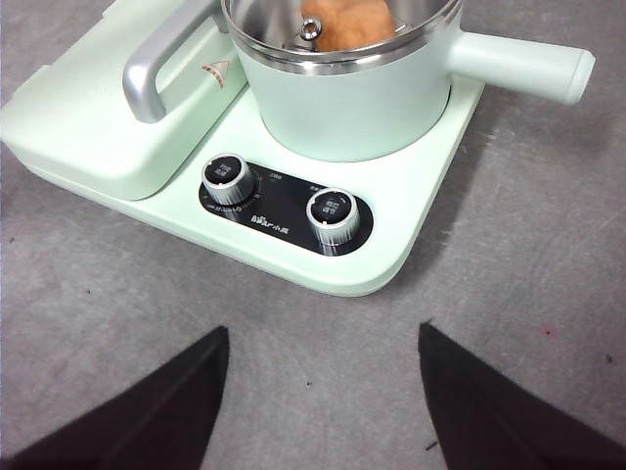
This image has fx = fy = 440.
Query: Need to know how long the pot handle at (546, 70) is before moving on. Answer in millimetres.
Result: Roughly 81 millimetres at its longest.
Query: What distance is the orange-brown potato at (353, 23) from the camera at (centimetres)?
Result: Somewhere near 28.1 centimetres.
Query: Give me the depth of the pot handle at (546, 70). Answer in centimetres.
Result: Roughly 26.1 centimetres.
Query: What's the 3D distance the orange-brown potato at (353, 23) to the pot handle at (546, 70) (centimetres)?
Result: Looks like 12.0 centimetres.
